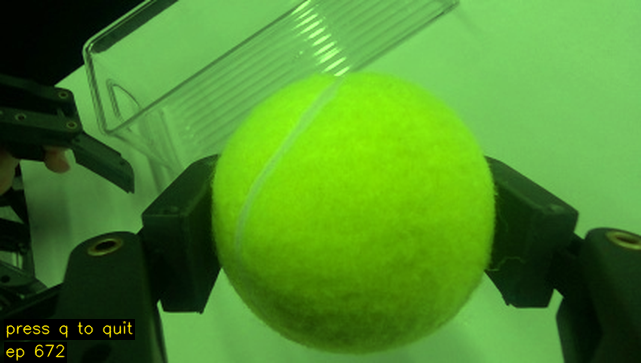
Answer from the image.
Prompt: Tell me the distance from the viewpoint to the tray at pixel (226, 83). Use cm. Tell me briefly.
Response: The depth is 28.2 cm.

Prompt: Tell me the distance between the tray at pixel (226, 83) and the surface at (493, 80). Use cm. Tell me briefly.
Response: The distance is about 20.7 cm.

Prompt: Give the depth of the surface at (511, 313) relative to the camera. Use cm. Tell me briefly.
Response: About 16.0 cm from the camera.

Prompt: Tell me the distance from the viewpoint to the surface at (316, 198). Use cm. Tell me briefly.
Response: Somewhere near 6.6 cm.

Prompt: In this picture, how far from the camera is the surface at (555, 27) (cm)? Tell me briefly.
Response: Estimated at 21.8 cm.

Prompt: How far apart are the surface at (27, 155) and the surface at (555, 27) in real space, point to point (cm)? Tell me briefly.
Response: About 35.6 cm.

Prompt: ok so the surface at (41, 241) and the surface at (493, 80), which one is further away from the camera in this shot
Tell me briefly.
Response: The surface at (41, 241) is deeper.

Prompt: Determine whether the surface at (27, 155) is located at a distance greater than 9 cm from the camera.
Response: yes

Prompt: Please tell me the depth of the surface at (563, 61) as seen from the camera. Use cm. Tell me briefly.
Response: Close to 20.6 cm.

